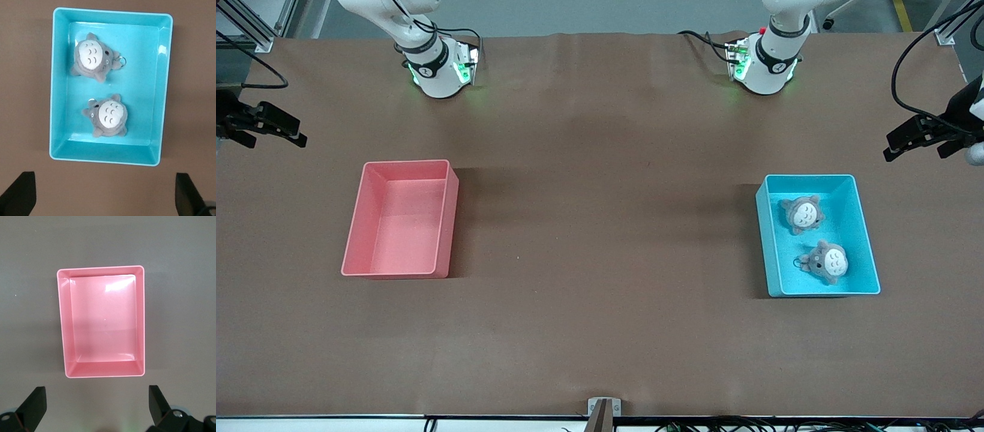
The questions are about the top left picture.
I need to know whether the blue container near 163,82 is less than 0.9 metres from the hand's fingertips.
yes
